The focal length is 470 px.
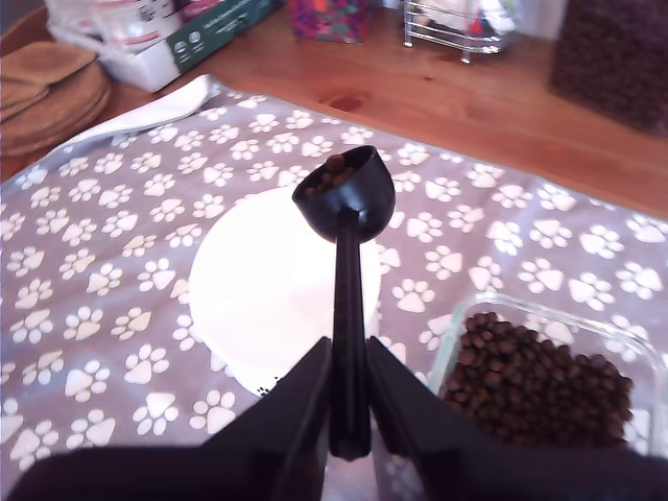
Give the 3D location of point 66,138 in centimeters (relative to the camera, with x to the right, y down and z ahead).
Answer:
(-32.5, -13.5, 56.1)

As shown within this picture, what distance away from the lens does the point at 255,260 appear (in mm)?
345

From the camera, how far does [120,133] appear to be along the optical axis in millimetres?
537

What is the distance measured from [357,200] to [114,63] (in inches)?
21.58

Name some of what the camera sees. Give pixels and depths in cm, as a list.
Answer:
- spoon [344,197]: 19.2 cm
- cat food [336,172]: 21.8 cm
- food bowl [272,283]: 34.6 cm

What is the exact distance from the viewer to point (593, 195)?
1.391 feet

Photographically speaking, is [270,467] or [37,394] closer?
[270,467]

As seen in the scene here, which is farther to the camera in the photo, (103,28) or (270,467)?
(103,28)

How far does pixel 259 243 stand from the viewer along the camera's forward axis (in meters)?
0.343

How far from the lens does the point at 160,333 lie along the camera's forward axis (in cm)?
37.3

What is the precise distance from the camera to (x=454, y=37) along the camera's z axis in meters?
0.571

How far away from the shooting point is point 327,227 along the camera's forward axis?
199mm

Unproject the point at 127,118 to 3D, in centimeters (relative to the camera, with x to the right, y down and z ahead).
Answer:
(-24.4, -15.4, 54.4)

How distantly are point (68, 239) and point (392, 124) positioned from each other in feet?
1.132

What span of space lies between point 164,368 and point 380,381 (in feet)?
0.961

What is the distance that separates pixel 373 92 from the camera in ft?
1.828

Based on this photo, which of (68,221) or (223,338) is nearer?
(223,338)

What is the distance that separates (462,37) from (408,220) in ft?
0.918
